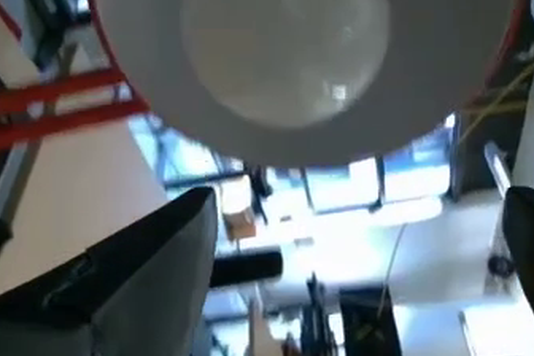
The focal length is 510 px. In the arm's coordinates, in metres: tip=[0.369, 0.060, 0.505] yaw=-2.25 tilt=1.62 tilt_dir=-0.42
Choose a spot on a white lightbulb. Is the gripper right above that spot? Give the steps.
White lightbulb: pixel (283, 23)
Going straight down, the gripper lands: left of the image
Offset right in the image ~ -0.043 m (as if seen from straight overhead; perspective puts the point's pixel right of the landing spot)
Offset up in the image ~ 0.014 m
Image right, in the arm's axes = (cos(yaw), sin(yaw)) = (cos(-2.25), sin(-2.25)) = (-0.628, -0.778)
Image up, in the arm's axes = (-sin(yaw), cos(yaw)) = (0.778, -0.628)
Move = offset right * image right + offset up * image up = -0.043 * (-0.628, -0.778) + 0.014 * (0.778, -0.628) = (0.038, 0.025) m
New position = tip + move = (0.369, 0.060) + (0.038, 0.025) = (0.407, 0.085) m
Length of the move = sqrt(0.038**2 + 0.025**2) = 0.045 m
Lined up (within 0.02 m)? 0.045 >= 0.02, so no
